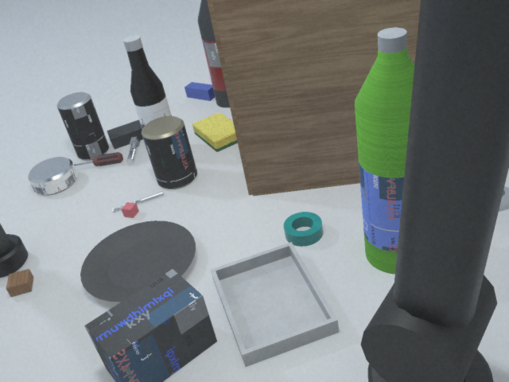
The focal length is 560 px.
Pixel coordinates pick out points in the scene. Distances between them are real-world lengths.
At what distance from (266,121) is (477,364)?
1.470ft

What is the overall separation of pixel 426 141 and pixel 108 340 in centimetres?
41.4

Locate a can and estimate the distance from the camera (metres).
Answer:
[83,125], 1.079 metres

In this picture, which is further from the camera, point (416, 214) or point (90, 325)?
point (90, 325)

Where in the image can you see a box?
[153,331]

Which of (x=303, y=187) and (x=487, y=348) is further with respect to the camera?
(x=303, y=187)

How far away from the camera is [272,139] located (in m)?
0.871

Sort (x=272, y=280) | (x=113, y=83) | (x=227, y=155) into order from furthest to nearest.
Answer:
(x=113, y=83) > (x=227, y=155) > (x=272, y=280)

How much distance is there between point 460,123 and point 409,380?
0.875 ft

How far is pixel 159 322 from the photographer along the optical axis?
62.7cm

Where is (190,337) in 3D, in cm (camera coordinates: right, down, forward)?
(-7.5, 17.2, 66.3)

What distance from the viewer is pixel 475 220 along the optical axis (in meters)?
0.406

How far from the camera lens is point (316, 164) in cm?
89.5

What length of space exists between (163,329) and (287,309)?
0.552 feet

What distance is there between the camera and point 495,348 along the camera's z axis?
62.5cm

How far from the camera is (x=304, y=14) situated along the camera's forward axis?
756 mm

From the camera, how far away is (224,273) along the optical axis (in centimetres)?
77.7

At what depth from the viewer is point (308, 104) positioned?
834 mm

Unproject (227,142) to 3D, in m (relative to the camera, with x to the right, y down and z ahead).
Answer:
(-0.051, -0.093, 1.070)
